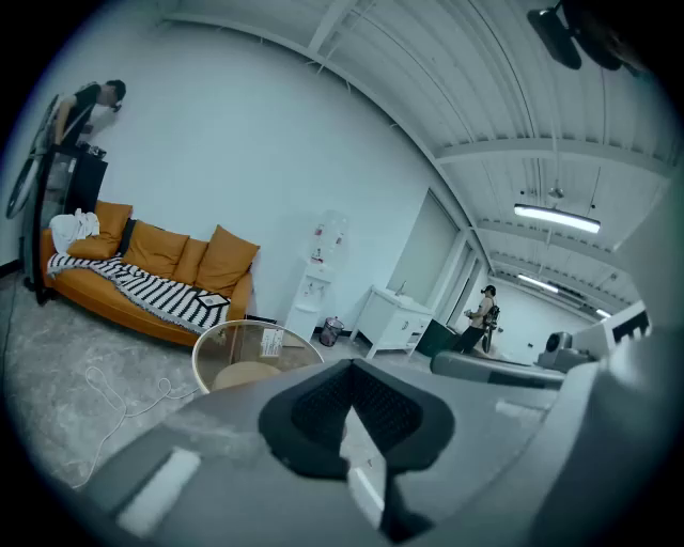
Query: Is it point (x=465, y=218) or point (x=336, y=139) that's closer to the camera?
A: point (x=336, y=139)
B: point (x=465, y=218)
Result: A
Query: need distance point (x=421, y=207) to point (x=323, y=250)
A: 1.81 meters
B: 3.35 meters
Result: A
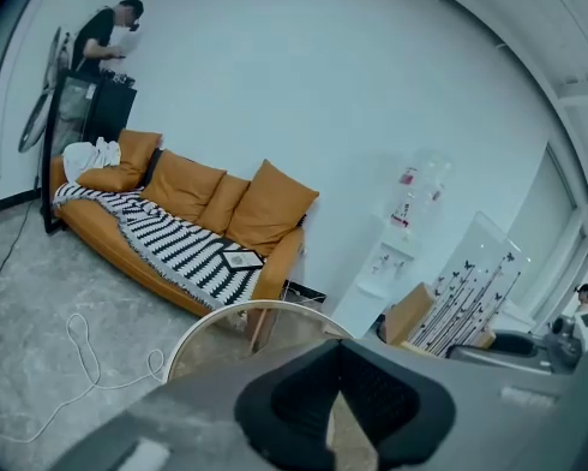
Query: Is it point (x=267, y=267) or point (x=183, y=127) that's closer to the camera?
A: point (x=183, y=127)
B: point (x=267, y=267)
Result: B
Query: need distance point (x=267, y=267) to point (x=417, y=204)
A: 0.40 meters
B: 0.21 meters
C: 1.45 meters
D: 0.76 meters
Result: D
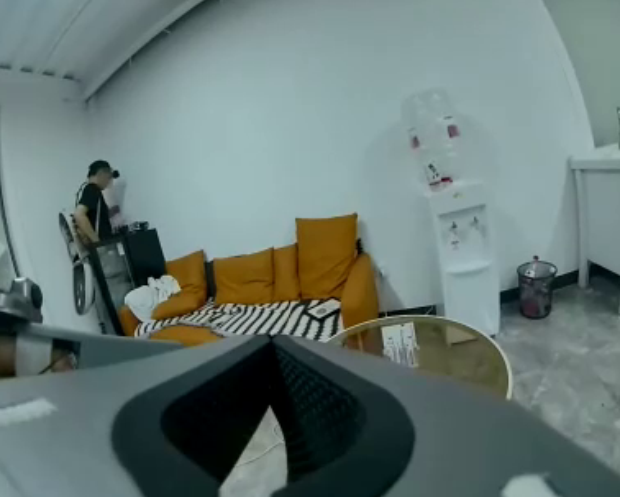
Query: Is it point (x=486, y=341) or point (x=72, y=148) that's closer to the camera?
A: point (x=486, y=341)
B: point (x=72, y=148)
Result: A
Query: need distance point (x=486, y=341) to point (x=141, y=328)
A: 3.12 meters
B: 8.96 meters
C: 1.84 meters
D: 5.28 meters
Result: C
